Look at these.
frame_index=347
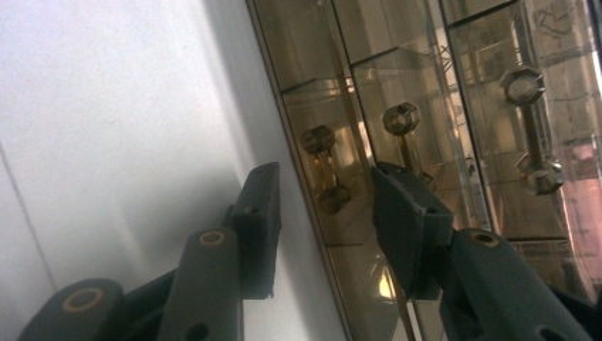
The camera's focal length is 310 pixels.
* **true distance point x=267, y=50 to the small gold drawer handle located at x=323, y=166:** 5cm
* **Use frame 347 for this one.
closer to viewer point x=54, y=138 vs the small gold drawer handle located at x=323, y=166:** point x=54, y=138
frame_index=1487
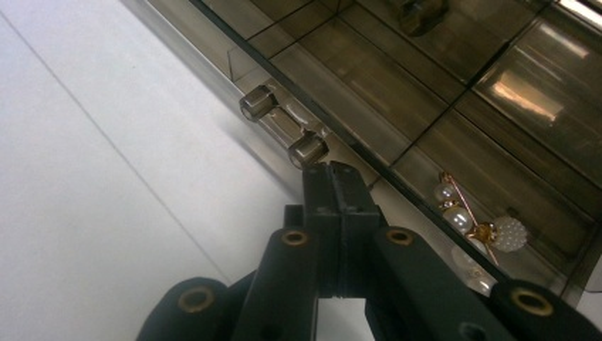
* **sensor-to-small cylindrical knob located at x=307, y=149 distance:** 10cm
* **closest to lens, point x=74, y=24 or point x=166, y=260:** point x=166, y=260
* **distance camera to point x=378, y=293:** 7cm
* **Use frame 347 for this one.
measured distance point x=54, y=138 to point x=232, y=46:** 7cm
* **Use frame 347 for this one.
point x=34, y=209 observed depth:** 6cm
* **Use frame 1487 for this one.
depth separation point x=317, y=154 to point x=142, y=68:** 4cm
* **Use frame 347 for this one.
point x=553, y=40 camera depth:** 8cm
